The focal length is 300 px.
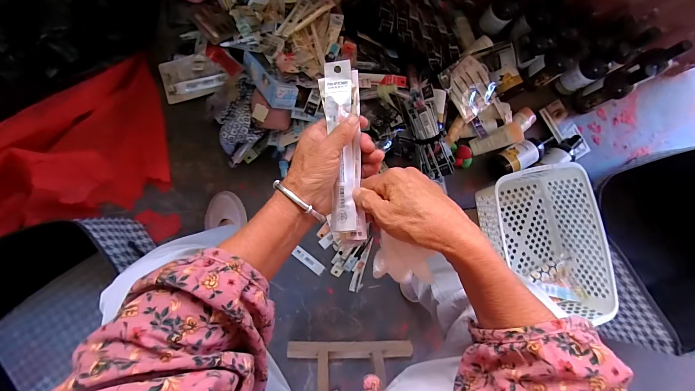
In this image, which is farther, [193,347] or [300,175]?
[300,175]

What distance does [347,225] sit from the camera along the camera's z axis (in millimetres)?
316

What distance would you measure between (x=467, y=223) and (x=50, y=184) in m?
0.837

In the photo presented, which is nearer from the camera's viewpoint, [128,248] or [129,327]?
[129,327]

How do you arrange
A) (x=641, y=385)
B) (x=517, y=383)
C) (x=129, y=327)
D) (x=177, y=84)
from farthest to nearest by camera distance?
(x=641, y=385)
(x=177, y=84)
(x=517, y=383)
(x=129, y=327)

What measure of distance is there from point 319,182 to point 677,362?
1.132 metres

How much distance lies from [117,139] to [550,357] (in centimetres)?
89.0

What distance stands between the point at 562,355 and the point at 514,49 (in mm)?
743

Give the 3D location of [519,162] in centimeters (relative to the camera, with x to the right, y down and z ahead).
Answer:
(41.8, -8.1, 73.6)

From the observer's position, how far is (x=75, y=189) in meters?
0.671

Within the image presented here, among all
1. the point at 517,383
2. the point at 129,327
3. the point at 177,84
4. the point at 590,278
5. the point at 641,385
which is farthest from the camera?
the point at 641,385

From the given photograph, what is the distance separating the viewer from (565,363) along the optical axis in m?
0.226

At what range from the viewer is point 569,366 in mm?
225

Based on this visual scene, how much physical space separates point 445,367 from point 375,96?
518mm

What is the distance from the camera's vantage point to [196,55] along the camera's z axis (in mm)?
746

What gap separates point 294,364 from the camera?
0.728 meters

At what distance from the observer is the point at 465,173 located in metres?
0.790

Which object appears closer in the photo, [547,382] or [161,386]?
[161,386]

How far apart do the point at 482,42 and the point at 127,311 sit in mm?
877

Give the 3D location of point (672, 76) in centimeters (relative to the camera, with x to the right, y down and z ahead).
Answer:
(90.8, -33.1, 84.7)

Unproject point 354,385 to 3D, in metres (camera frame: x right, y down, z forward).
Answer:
(0.016, 0.459, 0.733)

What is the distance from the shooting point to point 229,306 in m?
0.236

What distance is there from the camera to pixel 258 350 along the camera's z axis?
270 millimetres
